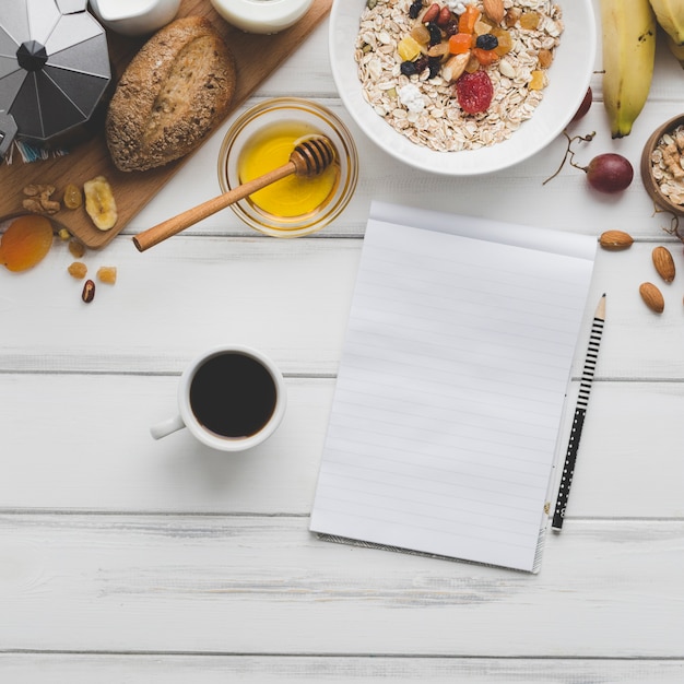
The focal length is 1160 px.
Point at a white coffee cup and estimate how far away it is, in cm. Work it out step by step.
Pixel: (228, 399)
Edge pixels: (150, 431), (282, 377)
Size in pixels = sqrt((282 - 150)^2 + (431 - 377)^2) = 143 px
Real size: about 8.6 cm
Depth = focal length * real size / size in pixels = 1160 * 8.6 / 143 = 69.8 cm
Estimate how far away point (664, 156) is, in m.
0.73
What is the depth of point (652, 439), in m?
0.75
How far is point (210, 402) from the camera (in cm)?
70.0
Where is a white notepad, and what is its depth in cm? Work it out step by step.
Pixel: (451, 387)
Edge pixels: (415, 551), (487, 223)
Size in pixels = sqrt((487 - 415)^2 + (551 - 223)^2) = 336 px
Real size: about 21.5 cm
Depth = focal length * real size / size in pixels = 1160 * 21.5 / 336 = 74.2 cm
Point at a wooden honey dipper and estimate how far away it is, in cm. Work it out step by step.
Pixel: (297, 164)
Edge pixels: (136, 245), (332, 144)
Size in pixels = sqrt((332 - 136)^2 + (245 - 144)^2) = 220 px
Real size: about 13.6 cm
Depth = focal length * real size / size in pixels = 1160 * 13.6 / 220 = 71.7 cm
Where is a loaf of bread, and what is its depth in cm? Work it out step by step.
Pixel: (171, 95)
Edge pixels: (120, 169), (214, 28)
Size in pixels = sqrt((214 - 120)^2 + (169 - 28)^2) = 169 px
Real size: about 10.2 cm
Depth = focal length * real size / size in pixels = 1160 * 10.2 / 169 = 70.0 cm
